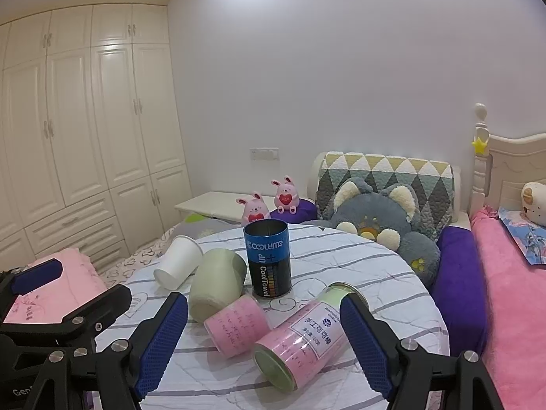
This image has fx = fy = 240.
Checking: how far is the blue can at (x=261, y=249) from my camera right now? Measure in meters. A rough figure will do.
Depth: 0.34 m.
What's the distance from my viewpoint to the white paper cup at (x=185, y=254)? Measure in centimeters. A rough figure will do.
About 43 cm from the camera.
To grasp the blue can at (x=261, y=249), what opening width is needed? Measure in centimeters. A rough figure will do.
It's about 6 cm across.
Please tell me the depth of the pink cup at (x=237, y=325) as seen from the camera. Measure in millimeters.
Its depth is about 264 mm.
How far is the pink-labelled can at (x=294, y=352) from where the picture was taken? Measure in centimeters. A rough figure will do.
Roughly 20 cm.
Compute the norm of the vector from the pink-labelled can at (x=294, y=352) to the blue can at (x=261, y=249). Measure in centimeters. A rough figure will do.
Looks like 16 cm.
